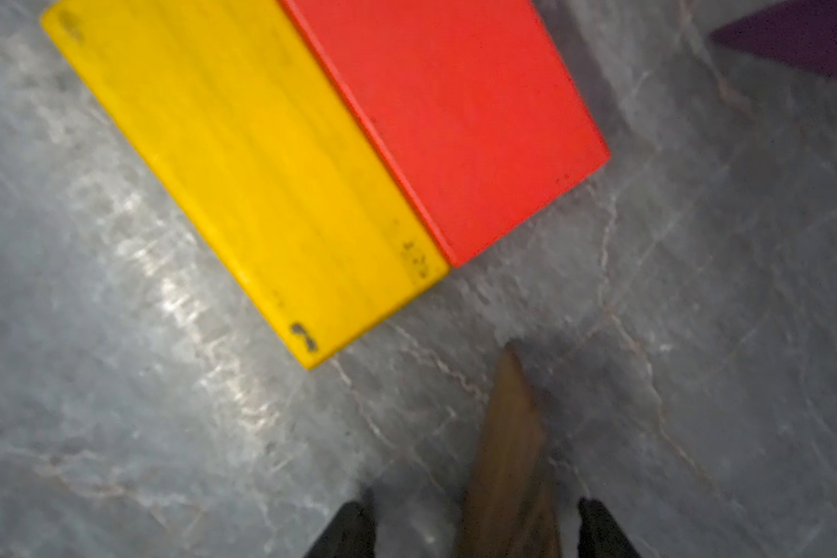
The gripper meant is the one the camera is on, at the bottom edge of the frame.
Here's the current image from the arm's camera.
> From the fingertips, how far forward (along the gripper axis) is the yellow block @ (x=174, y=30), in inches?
approximately 0.3 in
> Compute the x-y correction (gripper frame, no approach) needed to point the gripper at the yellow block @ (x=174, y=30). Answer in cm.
4.0 cm to the left; 8.7 cm up
